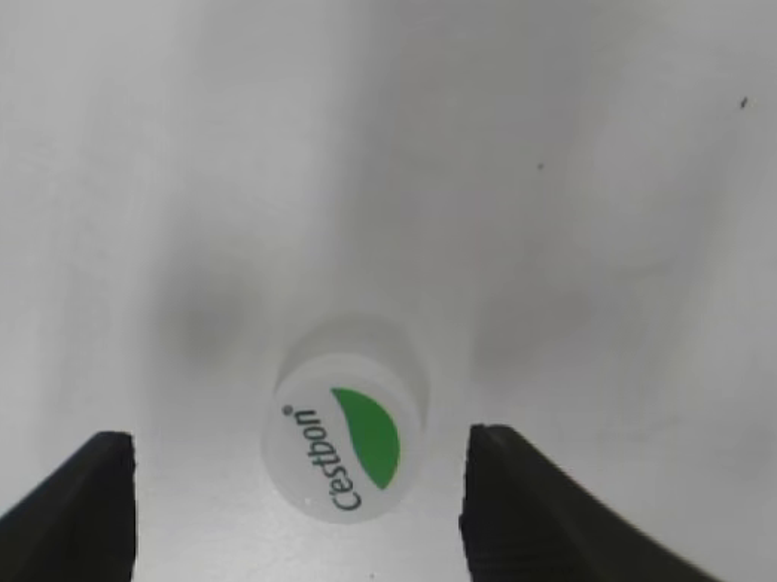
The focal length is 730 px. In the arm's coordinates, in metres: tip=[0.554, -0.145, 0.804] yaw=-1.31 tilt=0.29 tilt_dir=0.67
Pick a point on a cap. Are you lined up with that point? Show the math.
Cap: pixel (346, 432)
Where the gripper would land: (314, 434)
Error right in the picture ≈ 0.006 m
Error up in the picture ≈ 0.000 m
Picture right, in the arm's axes = (cos(yaw), sin(yaw)) = (cos(-1.31), sin(-1.31)) = (0.258, -0.966)
Picture up, in the arm's axes = (-sin(yaw), cos(yaw)) = (0.966, 0.258)
Move = error right × picture right + error up × picture up = 0.006 × (0.258, -0.966) + 0.000 × (0.966, 0.258) = (0.002, -0.006) m
Target = tip + move = (0.554, -0.145) + (0.002, -0.006) = (0.556, -0.151) m
Distance to move = √(0.002² + (-0.006)²) = 0.006 m
Lined up (within 0.02 m)? 0.006 < 0.02, so yes
